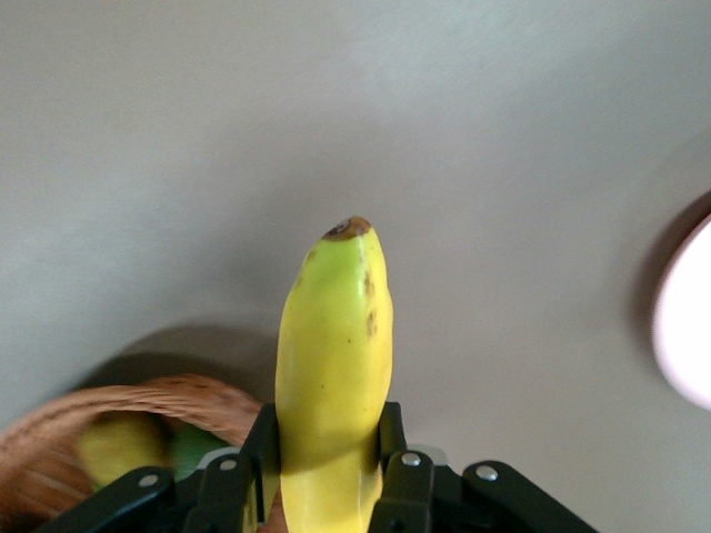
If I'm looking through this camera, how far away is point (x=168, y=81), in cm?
The depth is 27.5 centimeters.
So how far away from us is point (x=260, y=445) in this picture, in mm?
Somewhere near 128 millimeters.
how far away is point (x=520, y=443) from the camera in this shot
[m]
It's roughly 0.375 meters from the lens.
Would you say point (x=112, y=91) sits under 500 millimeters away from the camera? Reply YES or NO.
YES
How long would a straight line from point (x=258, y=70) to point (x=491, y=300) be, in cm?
The distance is about 23.0 centimeters.
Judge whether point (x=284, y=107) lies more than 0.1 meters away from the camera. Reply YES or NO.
YES
